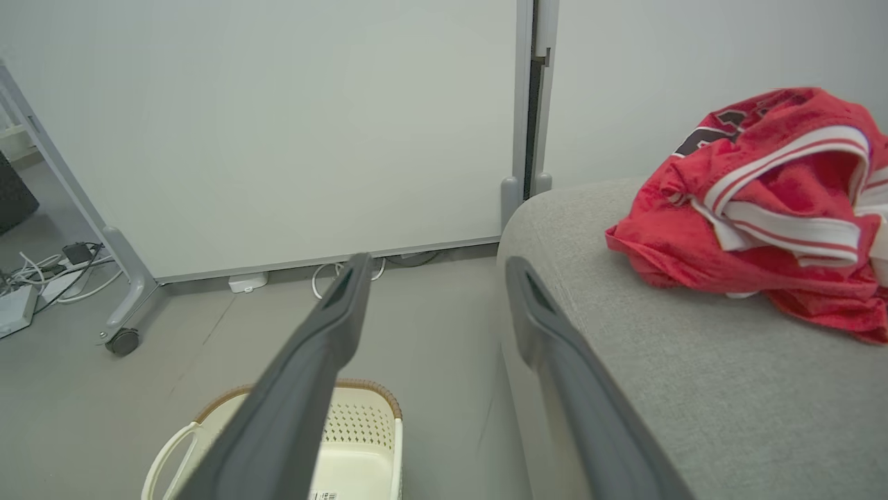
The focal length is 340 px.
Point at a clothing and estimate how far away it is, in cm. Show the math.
Position in the image: (694, 237)
Edges: (744, 296), (798, 88)
Size in pixels = sqrt((798 - 744)^2 + (296 - 88)^2) = 215 px
True size: about 15.3 cm
Depth = focal length * true size / size in pixels = 340 * 15.3 / 215 = 24.2 cm
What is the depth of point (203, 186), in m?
0.740
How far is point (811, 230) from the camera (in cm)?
19.1
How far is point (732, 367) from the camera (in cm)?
22.7
